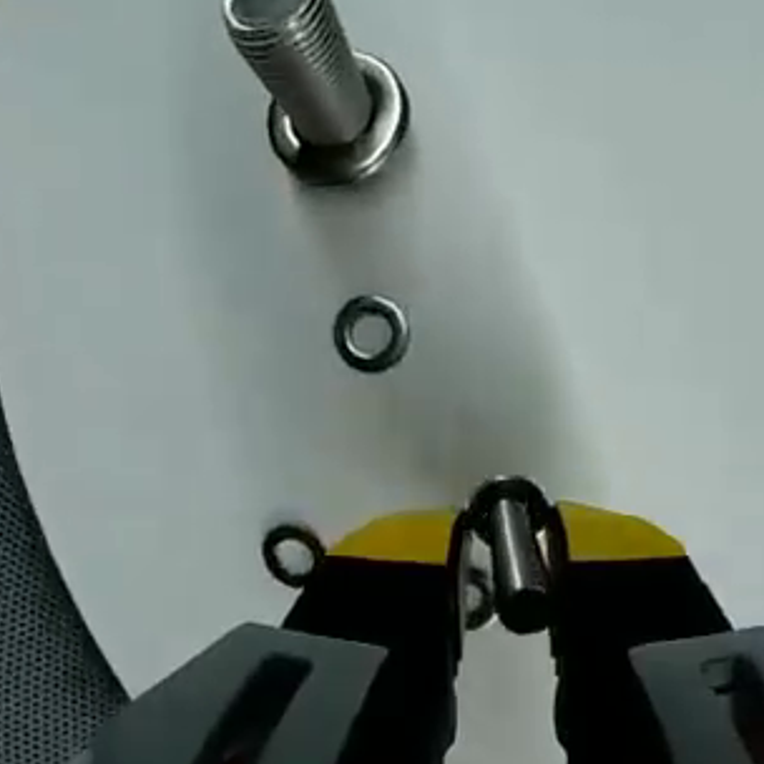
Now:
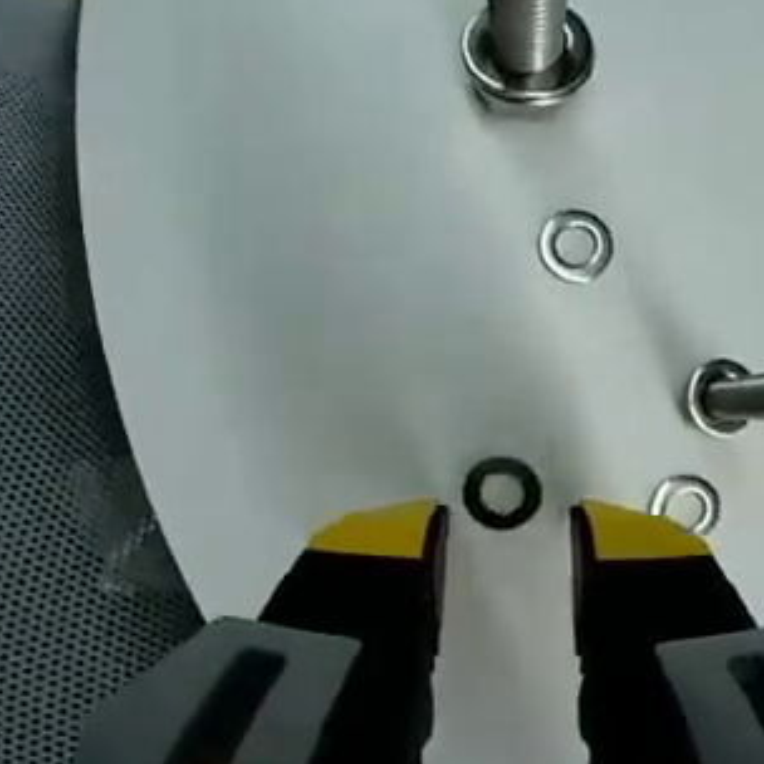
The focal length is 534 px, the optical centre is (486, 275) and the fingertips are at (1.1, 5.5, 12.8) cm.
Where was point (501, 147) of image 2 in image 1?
[314, 217]
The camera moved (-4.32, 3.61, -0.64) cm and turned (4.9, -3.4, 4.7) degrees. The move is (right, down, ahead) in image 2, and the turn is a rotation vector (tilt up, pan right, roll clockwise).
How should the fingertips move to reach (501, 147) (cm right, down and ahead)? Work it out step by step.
Same point in image 1: (314, 217)
Lens distortion: small
Corrected for the turn = (314, 217) rotated by (-4.9, 3.4, -4.7) degrees = (347, 276)
Disparity in x = 347 − 501 = -154 px
Pixels from centre = 347 − 486 = -139 px
Depth = (focal length × move right − pixels from centre × move ahead) ÷ disparity = (534 × (-4.32) − (-139) × (-0.64)) ÷ (-154) = (-2306.88 − 88.96) ÷ (-154) = -2395.84 ÷ (-154) = 15.6 cm
Right of the camera = (x − centre x) × depth ÷ focal length = (501 − 486) × 15.6 ÷ 534 = 0.4 cm
Down from the camera = (y − centre y) × depth ÷ focal length = (147 − 275) × 15.6 ÷ 534 = -3.7 cm
From the fingertips = (right, down, depth) − fingertips = (0.4, -3.7, 15.6) − (1.1, 5.5, 12.8) = (-0.7, -9.2, 2.8) cm
Is that point where the fingertips would close? no
